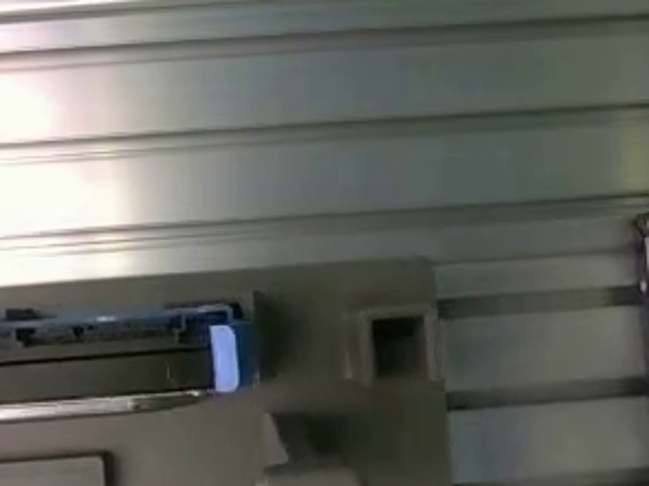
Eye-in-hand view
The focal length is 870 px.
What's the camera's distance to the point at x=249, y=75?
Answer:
roughly 377mm
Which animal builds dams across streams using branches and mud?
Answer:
The beaver
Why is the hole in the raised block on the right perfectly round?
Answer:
It isn't round; the hole is roughly square.
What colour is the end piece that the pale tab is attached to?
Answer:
The end piece is blue.
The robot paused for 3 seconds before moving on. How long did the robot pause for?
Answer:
3 seconds
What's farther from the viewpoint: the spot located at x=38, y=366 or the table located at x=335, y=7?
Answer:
the table
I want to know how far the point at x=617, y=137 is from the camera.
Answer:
roughly 391mm
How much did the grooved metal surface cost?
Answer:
I can't tell the cost of the metal surface from a photo.
